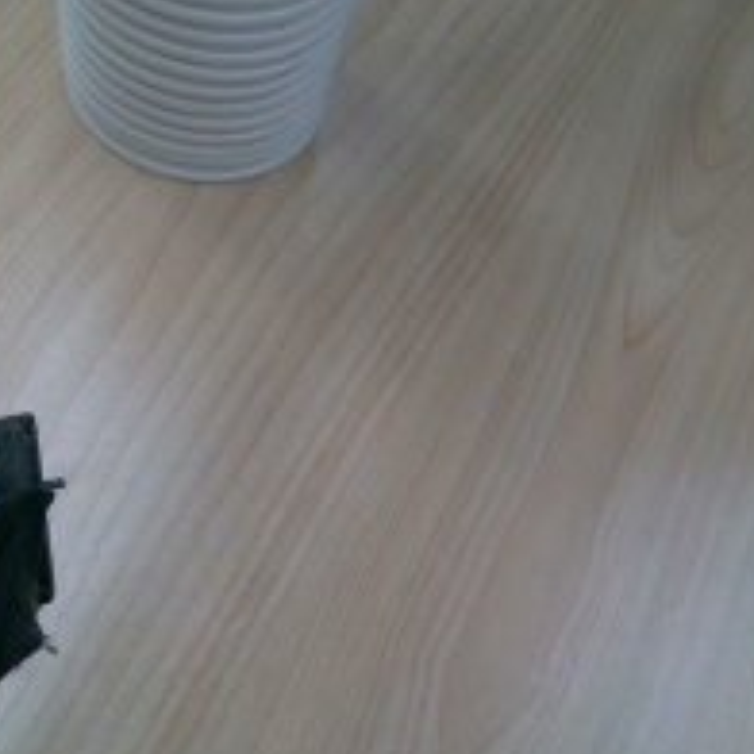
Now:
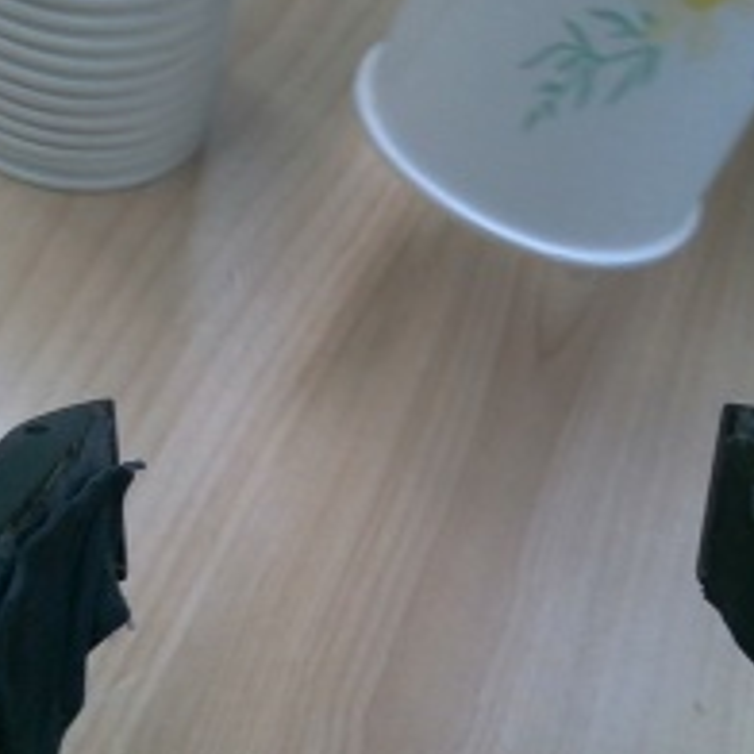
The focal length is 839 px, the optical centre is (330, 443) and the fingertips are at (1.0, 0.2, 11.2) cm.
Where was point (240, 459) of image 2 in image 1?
[341, 432]
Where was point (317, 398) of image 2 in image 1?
[413, 377]
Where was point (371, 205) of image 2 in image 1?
[471, 194]
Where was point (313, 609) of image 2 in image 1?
[402, 571]
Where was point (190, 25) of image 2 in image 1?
[312, 26]
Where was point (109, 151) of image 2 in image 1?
[230, 147]
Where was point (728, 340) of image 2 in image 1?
out of view
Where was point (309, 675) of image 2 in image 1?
[396, 629]
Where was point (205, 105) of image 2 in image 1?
[322, 102]
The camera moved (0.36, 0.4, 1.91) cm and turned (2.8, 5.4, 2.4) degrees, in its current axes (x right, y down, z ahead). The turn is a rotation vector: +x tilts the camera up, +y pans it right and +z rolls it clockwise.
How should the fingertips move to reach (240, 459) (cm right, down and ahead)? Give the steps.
Match in image 1: (341, 432)
Lens distortion: small
Without the rotation = (341, 432) rotated by (-2.8, -5.4, -2.4) degrees = (262, 474)
Shift in x = 262 - 240 = 22 px
Pixels from centre = 262 - 330 = -68 px
Depth = (focal length * move right - pixels from centre * move ahead) / shift = (839 * 0.36 - (-68) * 1.91) / 22 = (302.04 - (-129.88)) / 22 = 431.92 / 22 = 19.6 cm
Right of the camera = (x - centre x) * depth / focal length = (240 - 330) * 19.6 / 839 = -2.1 cm
Down from the camera = (y - centre y) * depth / focal length = (459 - 443) * 19.6 / 839 = 0.4 cm
From the fingertips = (right, down, depth) - fingertips = (-2.1, 0.4, 19.6) - (1.0, 0.2, 11.2) = (-3.1, 0.2, 8.4) cm
Is that point where the fingertips would close? no
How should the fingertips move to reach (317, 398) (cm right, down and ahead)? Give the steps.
Match in image 1: (413, 377)
Lens distortion: small
Without the rotation = (413, 377) rotated by (-2.8, -5.4, -2.4) degrees = (332, 417)
Shift in y = 417 - 398 = 19 px
Pixels from centre = 417 - 443 = -26 px
Depth = (focal length * move down - pixels from centre * move ahead) / shift = (839 * 0.4 - (-26) * 1.91) / 19 = (335.6 - (-49.66)) / 19 = 385.26 / 19 = 20.3 cm
Right of the camera = (x - centre x) * depth / focal length = (317 - 330) * 20.3 / 839 = -0.3 cm
Down from the camera = (y - centre y) * depth / focal length = (398 - 443) * 20.3 / 839 = -1.1 cm
From the fingertips = (right, down, depth) - fingertips = (-0.3, -1.1, 20.3) - (1.0, 0.2, 11.2) = (-1.3, -1.3, 9.1) cm
Is that point where the fingertips would close? no
